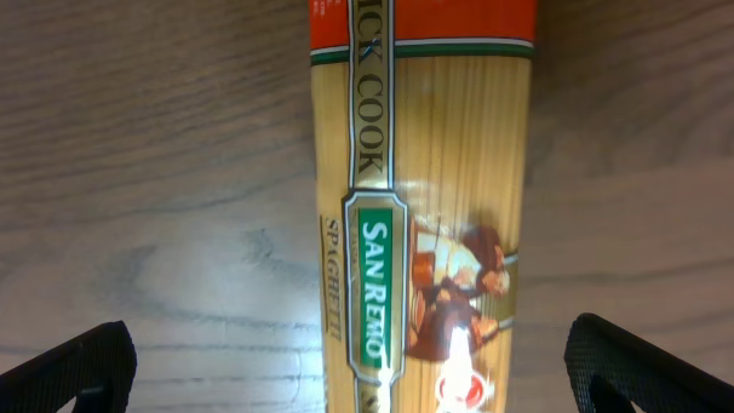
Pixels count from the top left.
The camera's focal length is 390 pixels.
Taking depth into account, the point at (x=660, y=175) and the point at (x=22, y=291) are 31.3 cm apart.
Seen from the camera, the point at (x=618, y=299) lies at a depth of 18.9 cm.
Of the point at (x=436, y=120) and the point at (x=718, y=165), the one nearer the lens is the point at (x=436, y=120).
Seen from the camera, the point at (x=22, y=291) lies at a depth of 19.6 cm.
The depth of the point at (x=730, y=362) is 19.5 cm.
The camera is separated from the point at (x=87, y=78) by 17.2 cm.
